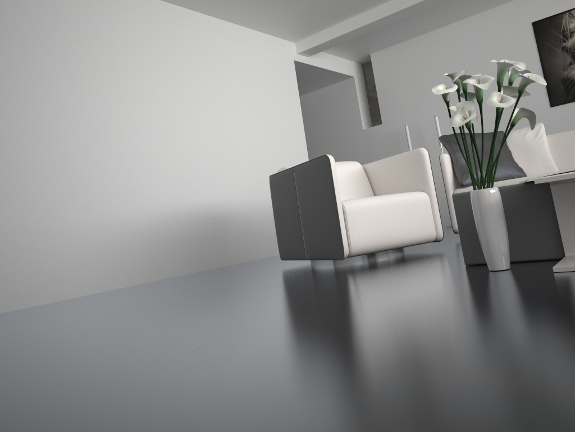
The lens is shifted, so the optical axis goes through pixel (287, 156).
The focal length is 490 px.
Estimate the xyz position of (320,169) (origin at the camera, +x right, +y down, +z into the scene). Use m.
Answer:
(0.20, 0.07, 2.93)

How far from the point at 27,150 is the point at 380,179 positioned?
247 cm

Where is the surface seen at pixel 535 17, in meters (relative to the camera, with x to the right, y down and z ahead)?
(2.83, -1.58, 5.63)

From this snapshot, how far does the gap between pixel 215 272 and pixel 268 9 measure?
2.72 m

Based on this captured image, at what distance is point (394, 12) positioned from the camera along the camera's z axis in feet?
17.4

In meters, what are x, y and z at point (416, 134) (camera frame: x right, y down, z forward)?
(1.70, -0.29, 6.51)

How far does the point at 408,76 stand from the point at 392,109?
1.59 ft

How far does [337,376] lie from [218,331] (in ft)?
2.16

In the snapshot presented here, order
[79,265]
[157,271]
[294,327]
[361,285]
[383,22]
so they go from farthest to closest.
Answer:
1. [383,22]
2. [157,271]
3. [79,265]
4. [361,285]
5. [294,327]

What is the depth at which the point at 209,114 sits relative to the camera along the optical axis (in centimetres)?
478

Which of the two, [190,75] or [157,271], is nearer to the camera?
[157,271]

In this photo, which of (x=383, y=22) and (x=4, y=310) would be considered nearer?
(x=4, y=310)

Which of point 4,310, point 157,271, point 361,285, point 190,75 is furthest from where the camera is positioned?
point 190,75

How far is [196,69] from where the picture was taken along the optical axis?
15.6 ft

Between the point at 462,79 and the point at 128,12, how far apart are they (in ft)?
10.7

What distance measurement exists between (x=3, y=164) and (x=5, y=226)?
0.41 meters

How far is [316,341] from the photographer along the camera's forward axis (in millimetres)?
1166

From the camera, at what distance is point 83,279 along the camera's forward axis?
352 centimetres

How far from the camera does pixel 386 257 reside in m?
3.05

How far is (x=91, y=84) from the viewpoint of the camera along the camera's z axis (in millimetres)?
3869

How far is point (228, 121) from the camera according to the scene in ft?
16.3

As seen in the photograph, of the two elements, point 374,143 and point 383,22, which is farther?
point 374,143

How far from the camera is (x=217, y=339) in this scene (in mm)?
1354
